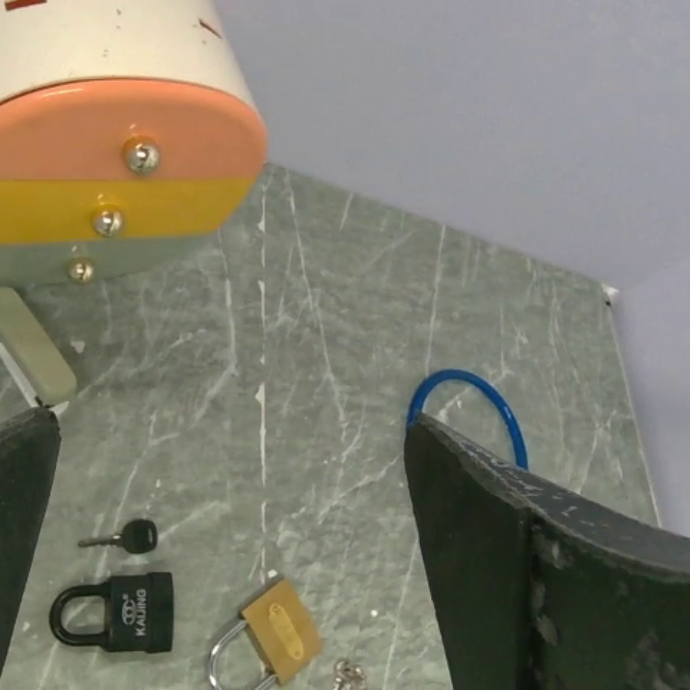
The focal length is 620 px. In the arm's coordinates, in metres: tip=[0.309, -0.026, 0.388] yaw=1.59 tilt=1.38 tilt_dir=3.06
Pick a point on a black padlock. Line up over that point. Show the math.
Black padlock: pixel (114, 614)
Where the gripper would land: (4, 577)
Offset right in the image ~ 0.077 m
Offset up in the image ~ -0.022 m
Image right, in the arm's axes = (cos(yaw), sin(yaw)) = (cos(1.59), sin(1.59)) = (-0.019, 1.000)
Image up, in the arm's axes = (-sin(yaw), cos(yaw)) = (-1.000, -0.019)
Move = offset right * image right + offset up * image up = 0.077 * (-0.019, 1.000) + (-0.022) * (-1.000, -0.019) = (0.021, 0.077) m
Target = tip + move = (0.309, -0.026) + (0.021, 0.077) = (0.330, 0.051) m
Distance to move = sqrt(0.021**2 + 0.077**2) = 0.080 m
Already lined up (within 0.02 m)? 0.080 >= 0.02, so no
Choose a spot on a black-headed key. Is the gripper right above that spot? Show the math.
Black-headed key: pixel (122, 539)
Where the gripper would land: (4, 577)
Offset right in the image ~ 0.083 m
Offset up in the image ~ 0.033 m
Image right, in the arm's axes = (cos(yaw), sin(yaw)) = (cos(1.59), sin(1.59)) = (-0.019, 1.000)
Image up, in the arm's axes = (-sin(yaw), cos(yaw)) = (-1.000, -0.019)
Move = offset right * image right + offset up * image up = 0.083 * (-0.019, 1.000) + 0.033 * (-1.000, -0.019) = (-0.035, 0.082) m
Target = tip + move = (0.309, -0.026) + (-0.035, 0.082) = (0.274, 0.056) m
Distance to move = sqrt((-0.035)**2 + 0.082**2) = 0.089 m
Lined up (within 0.02 m)? 0.089 >= 0.02, so no
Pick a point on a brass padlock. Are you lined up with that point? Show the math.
Brass padlock: pixel (272, 637)
Where the gripper would land: (4, 577)
Offset right in the image ~ 0.212 m
Offset up in the image ~ -0.034 m
Image right, in the arm's axes = (cos(yaw), sin(yaw)) = (cos(1.59), sin(1.59)) = (-0.019, 1.000)
Image up, in the arm's axes = (-sin(yaw), cos(yaw)) = (-1.000, -0.019)
Move = offset right * image right + offset up * image up = 0.212 * (-0.019, 1.000) + (-0.034) * (-1.000, -0.019) = (0.030, 0.213) m
Target = tip + move = (0.309, -0.026) + (0.030, 0.213) = (0.339, 0.187) m
Distance to move = sqrt(0.030**2 + 0.213**2) = 0.215 m
Lined up (within 0.02 m)? 0.215 >= 0.02, so no
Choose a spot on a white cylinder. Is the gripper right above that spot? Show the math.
White cylinder: pixel (78, 130)
Where the gripper would land: (4, 577)
Offset right in the image ~ -0.032 m (measured parallel to the ground, though from here the point appears right of the landing spot)
Offset up in the image ~ 0.212 m
Image right, in the arm's axes = (cos(yaw), sin(yaw)) = (cos(1.59), sin(1.59)) = (-0.019, 1.000)
Image up, in the arm's axes = (-sin(yaw), cos(yaw)) = (-1.000, -0.019)
Move = offset right * image right + offset up * image up = -0.032 * (-0.019, 1.000) + 0.212 * (-1.000, -0.019) = (-0.211, -0.036) m
Target = tip + move = (0.309, -0.026) + (-0.211, -0.036) = (0.098, -0.062) m
Distance to move = sqrt((-0.211)**2 + (-0.036)**2) = 0.214 m
Lined up (within 0.02 m)? 0.214 >= 0.02, so no
